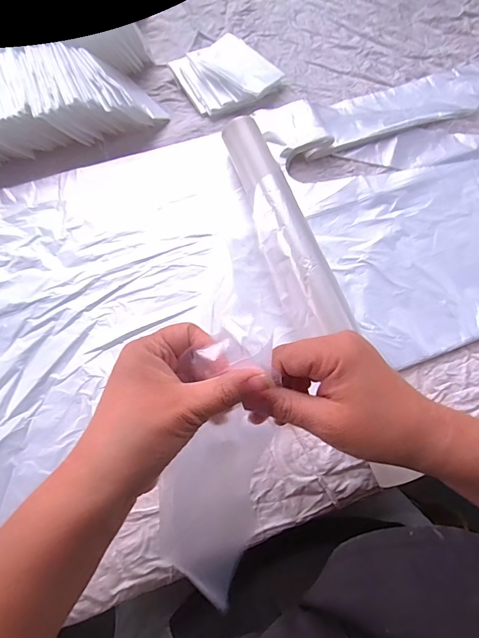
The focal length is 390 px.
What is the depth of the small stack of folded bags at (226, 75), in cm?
45.4
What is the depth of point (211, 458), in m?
0.22
